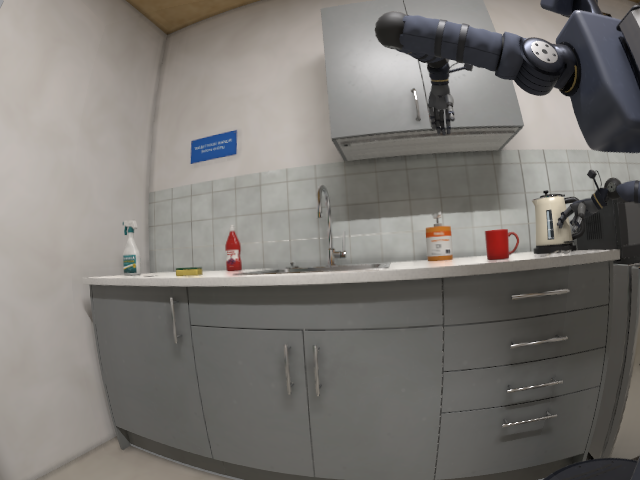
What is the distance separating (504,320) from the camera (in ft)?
2.68

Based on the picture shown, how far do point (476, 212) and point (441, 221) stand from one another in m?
0.18

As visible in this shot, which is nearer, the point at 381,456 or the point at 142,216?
the point at 381,456

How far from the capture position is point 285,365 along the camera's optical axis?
0.92 metres

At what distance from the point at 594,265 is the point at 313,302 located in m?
0.92

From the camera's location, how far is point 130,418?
3.726 ft

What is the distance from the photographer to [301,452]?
0.94 m

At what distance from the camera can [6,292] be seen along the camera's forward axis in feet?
2.77

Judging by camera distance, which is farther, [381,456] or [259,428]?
[259,428]

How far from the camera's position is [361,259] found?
1500 mm

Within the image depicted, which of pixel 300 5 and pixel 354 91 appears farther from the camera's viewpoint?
pixel 300 5

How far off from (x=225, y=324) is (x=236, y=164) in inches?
38.33

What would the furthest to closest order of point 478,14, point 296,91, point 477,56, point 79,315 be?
point 296,91
point 79,315
point 478,14
point 477,56

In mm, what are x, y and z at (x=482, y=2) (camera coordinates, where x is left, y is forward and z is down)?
(-770, 1067, -1125)

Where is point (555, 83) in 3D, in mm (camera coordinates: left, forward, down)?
(-498, 484, -331)

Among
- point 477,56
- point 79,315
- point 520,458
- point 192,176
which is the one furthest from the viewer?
point 192,176

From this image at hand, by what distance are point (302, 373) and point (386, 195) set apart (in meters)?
0.91

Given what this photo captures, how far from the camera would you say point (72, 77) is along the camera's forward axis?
115.5 centimetres

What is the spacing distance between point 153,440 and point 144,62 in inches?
88.50

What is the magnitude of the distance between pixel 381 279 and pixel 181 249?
131.9 centimetres

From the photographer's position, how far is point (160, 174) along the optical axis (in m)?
1.81

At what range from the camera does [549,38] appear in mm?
1268

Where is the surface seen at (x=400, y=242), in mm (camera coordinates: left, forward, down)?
(-378, 1459, 12)
